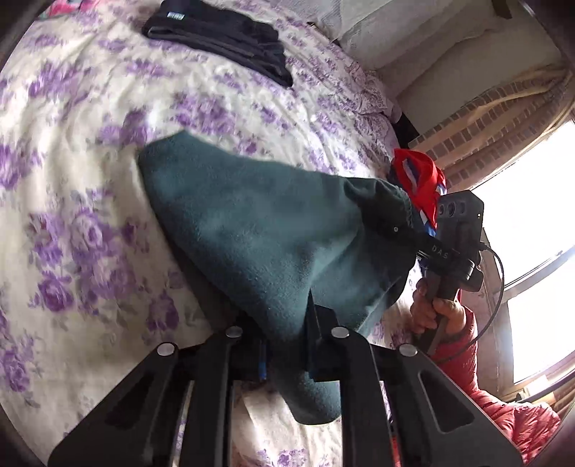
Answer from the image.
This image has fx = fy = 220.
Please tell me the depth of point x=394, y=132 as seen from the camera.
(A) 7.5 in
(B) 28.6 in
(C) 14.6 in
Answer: (B)
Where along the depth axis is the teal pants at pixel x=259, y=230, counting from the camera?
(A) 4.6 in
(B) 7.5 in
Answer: (A)
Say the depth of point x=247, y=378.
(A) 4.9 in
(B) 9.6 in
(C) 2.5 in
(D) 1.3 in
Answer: (C)
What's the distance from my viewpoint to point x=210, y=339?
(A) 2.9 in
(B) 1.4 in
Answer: (A)
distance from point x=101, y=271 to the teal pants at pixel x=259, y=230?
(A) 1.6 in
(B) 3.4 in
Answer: (B)
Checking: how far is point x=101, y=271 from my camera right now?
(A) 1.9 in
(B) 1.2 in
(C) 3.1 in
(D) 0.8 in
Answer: (C)
